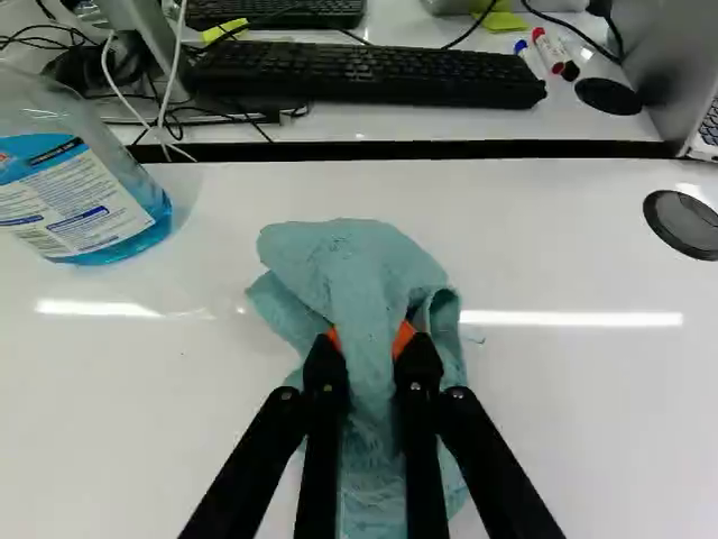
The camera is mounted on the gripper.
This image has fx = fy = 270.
Given 30 cm, is the green towel seen at [359, 270] nearer the camera than that? Yes
Given 8 cm, is the spot at pixel [66, 154] nearer the camera than that? No
Given 10 cm, is the spot at pixel [245, 168] nearer the camera than that? No
Given 70 cm, is the spot at pixel [261, 203] nearer the camera than that? Yes
Given 60 cm, is the spot at pixel [548, 200] nearer the camera than that? Yes
Given 18 cm, is the spot at pixel [582, 219] nearer the camera than that? No
